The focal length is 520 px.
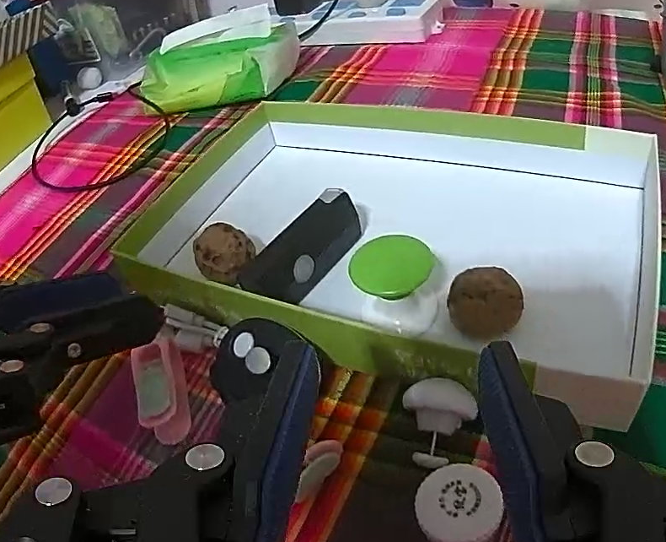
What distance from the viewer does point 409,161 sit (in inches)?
11.91

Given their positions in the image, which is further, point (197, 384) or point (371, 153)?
point (371, 153)

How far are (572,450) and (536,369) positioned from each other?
8.1 cm

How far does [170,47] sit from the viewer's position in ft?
1.407

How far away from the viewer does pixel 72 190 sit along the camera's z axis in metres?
0.383

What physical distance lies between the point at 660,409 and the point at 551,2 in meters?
0.461

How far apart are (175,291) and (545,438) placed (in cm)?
19.0

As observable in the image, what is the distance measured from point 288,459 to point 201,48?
1.386 ft

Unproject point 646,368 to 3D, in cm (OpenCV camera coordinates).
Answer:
(9.8, 3.3, 14.2)

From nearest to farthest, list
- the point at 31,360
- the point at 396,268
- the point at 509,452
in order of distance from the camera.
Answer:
the point at 509,452, the point at 31,360, the point at 396,268

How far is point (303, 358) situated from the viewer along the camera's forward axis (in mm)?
114

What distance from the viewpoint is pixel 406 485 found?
17.1 centimetres

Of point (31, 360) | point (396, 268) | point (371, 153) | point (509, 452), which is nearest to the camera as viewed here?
point (509, 452)

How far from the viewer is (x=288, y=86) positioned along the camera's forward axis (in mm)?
424

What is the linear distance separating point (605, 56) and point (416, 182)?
24.2 cm

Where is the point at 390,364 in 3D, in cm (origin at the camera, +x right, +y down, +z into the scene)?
(2.1, 3.5, 19.0)

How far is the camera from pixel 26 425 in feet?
0.381

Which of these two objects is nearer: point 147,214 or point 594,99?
point 147,214

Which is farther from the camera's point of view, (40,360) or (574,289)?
(574,289)

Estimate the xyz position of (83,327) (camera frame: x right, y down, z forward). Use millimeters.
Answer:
(-83, 20, 158)

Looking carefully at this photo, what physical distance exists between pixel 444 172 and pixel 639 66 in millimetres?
225

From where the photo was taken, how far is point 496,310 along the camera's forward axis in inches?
7.57

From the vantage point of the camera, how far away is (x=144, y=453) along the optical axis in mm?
201
